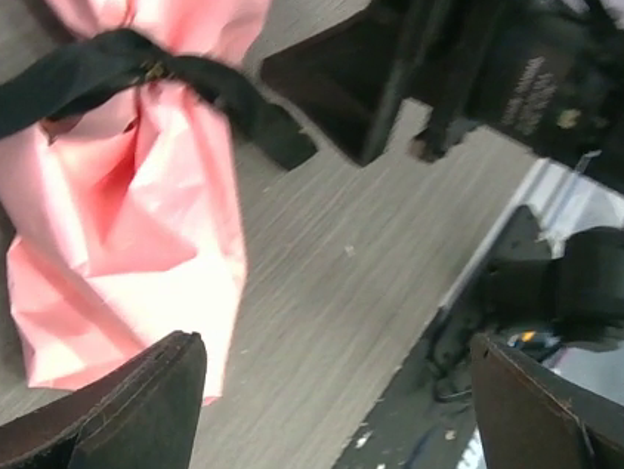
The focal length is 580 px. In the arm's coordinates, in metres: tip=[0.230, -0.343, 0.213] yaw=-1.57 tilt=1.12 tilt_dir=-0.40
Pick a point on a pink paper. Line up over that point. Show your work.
Pink paper: at (121, 204)
Going straight down, the gripper lands at: (123, 340)
Offset right in the picture ≈ -0.011 m
Offset up in the picture ≈ 0.060 m
Picture right, in the arm's axes = (cos(yaw), sin(yaw)) = (cos(-1.57), sin(-1.57)) = (0.001, -1.000)
Picture up, in the arm's axes = (-sin(yaw), cos(yaw)) = (1.000, 0.001)
Move = offset right × picture right + offset up × picture up = -0.011 × (0.001, -1.000) + 0.060 × (1.000, 0.001) = (0.060, 0.011) m
Target = tip + move = (0.230, -0.343) + (0.060, 0.011) = (0.290, -0.332) m
Distance to move = √(0.060² + 0.011²) = 0.061 m
Lined up before moving (within 0.02 m)? 0.061 ≥ 0.02, so no
